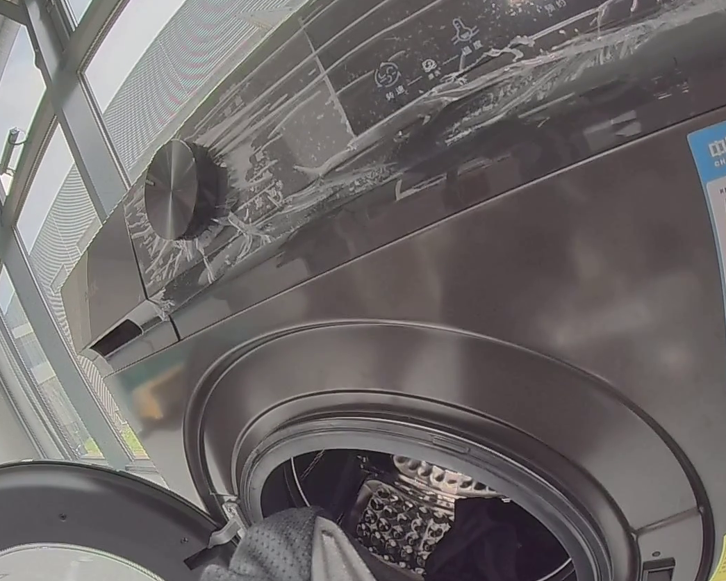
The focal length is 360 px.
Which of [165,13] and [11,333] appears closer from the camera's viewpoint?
[165,13]

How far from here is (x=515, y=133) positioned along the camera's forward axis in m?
0.129

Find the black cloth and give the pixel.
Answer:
[257,568]

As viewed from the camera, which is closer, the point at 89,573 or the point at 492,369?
the point at 492,369

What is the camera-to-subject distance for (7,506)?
0.662ft

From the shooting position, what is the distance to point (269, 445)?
0.254 meters

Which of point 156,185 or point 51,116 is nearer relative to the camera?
point 156,185

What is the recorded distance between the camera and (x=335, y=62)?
146mm

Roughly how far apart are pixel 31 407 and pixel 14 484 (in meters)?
3.682

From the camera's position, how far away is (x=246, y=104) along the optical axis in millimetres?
170

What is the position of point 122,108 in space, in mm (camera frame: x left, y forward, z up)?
(943, 1198, 781)

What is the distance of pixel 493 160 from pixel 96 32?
1.793 m

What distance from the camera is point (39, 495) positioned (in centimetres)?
22.2

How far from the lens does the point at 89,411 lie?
2015 mm

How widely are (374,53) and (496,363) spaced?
146 mm

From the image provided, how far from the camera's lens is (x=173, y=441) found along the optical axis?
32.0cm

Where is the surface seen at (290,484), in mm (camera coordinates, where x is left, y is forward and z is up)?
(75, 361, -216)

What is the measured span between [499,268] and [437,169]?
48 millimetres
